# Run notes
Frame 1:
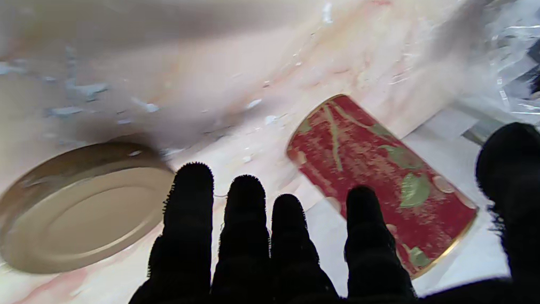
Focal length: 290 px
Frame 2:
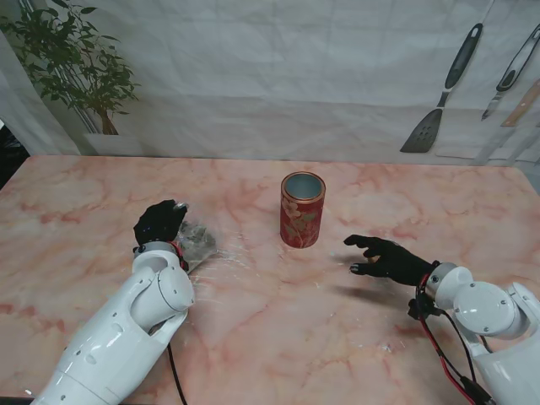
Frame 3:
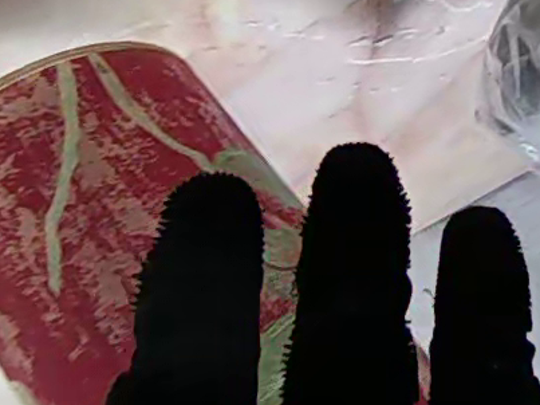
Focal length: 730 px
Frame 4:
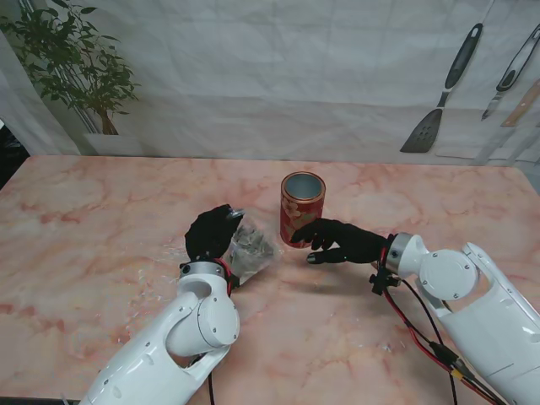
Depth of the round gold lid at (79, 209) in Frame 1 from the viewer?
15.4 centimetres
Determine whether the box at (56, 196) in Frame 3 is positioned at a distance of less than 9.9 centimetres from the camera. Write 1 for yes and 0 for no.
0
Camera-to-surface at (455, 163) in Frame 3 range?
60.7 centimetres
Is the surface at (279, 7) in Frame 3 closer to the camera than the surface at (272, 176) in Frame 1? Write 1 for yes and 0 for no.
1
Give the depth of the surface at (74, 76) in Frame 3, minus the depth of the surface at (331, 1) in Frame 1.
4.5 centimetres
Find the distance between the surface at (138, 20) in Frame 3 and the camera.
24.8 centimetres
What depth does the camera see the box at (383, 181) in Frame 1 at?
25.2 centimetres
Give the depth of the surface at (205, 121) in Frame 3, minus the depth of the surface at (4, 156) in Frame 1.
11.7 centimetres
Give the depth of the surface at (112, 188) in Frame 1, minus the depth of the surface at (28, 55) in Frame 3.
-7.4 centimetres
